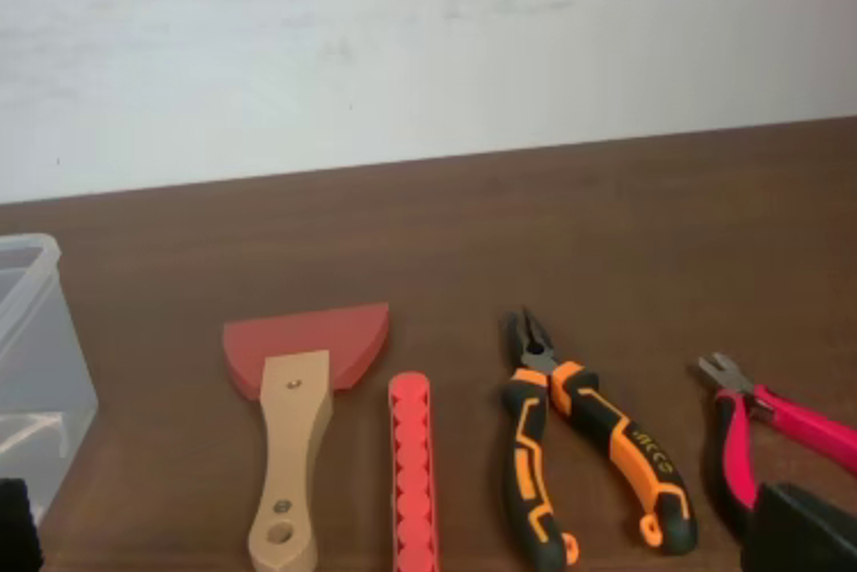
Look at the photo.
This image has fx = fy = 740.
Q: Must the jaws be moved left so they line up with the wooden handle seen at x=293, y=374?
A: yes
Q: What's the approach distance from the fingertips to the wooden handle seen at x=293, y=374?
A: 0.241 m ahead.
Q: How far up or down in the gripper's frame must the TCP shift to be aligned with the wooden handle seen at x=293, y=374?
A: Move the gripper 0.143 m down.
